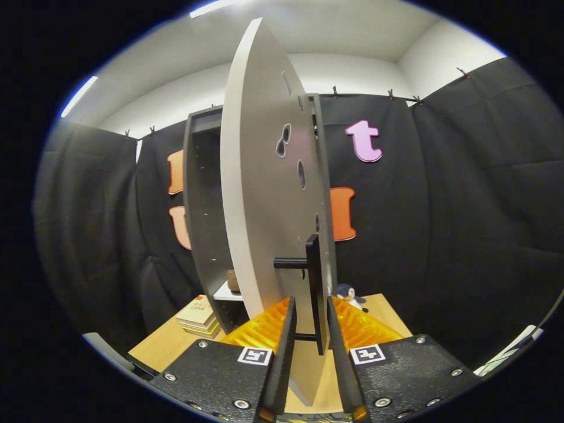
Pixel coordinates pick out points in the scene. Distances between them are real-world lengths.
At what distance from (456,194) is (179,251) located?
5.267 ft

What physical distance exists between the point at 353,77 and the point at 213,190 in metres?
1.283

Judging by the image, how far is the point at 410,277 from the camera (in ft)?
2.994

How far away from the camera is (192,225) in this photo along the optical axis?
475 millimetres

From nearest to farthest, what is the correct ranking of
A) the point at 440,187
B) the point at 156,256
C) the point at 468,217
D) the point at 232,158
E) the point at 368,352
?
1. the point at 368,352
2. the point at 232,158
3. the point at 468,217
4. the point at 440,187
5. the point at 156,256

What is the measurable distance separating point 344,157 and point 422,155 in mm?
508

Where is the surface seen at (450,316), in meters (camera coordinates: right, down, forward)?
(0.962, 0.711, 0.620)

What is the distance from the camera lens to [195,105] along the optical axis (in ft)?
3.467

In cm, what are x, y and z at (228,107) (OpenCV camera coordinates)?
(-4.2, -8.7, 11.9)

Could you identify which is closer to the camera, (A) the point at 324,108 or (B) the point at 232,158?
(B) the point at 232,158

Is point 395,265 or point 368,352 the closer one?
point 368,352

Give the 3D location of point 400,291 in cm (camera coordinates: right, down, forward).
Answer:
(71.4, 57.0, 92.5)

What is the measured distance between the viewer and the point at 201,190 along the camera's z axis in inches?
21.49

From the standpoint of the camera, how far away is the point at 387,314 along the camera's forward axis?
0.605 metres

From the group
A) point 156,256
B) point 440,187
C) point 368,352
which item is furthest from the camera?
point 156,256

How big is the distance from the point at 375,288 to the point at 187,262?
113.4cm

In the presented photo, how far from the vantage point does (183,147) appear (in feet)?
3.285

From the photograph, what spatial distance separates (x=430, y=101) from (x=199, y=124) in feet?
4.037

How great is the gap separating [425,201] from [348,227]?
510 millimetres

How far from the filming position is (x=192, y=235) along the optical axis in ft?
1.531

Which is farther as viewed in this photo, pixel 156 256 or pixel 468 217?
pixel 156 256

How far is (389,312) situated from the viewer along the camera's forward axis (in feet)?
2.033

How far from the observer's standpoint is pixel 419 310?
0.903m
